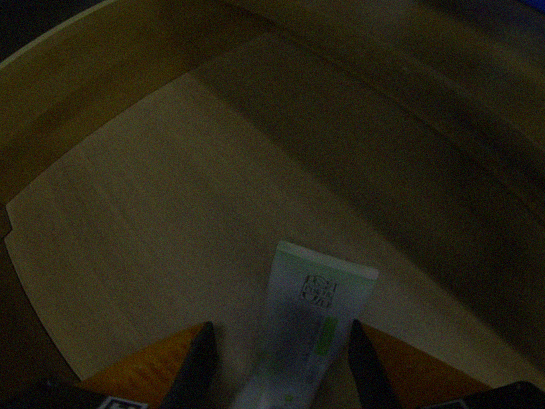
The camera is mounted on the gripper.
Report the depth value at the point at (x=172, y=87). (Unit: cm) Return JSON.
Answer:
{"answer_cm": 23.8}
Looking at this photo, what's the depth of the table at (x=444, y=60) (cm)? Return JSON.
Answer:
{"answer_cm": 8.7}
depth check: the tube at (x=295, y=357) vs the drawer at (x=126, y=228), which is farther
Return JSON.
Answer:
{"answer": "drawer"}
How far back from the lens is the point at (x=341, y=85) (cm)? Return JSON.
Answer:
{"answer_cm": 23.5}
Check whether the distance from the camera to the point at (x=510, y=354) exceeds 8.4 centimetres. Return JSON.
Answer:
{"answer": true}
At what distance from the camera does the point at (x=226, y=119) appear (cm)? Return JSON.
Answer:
{"answer_cm": 22.2}
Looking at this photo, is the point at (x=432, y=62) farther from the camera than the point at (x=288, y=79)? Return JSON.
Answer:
{"answer": false}
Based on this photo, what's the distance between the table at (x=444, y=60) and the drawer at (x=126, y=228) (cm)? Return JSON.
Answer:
{"answer_cm": 19.1}
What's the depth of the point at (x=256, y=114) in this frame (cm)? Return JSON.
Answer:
{"answer_cm": 22.3}
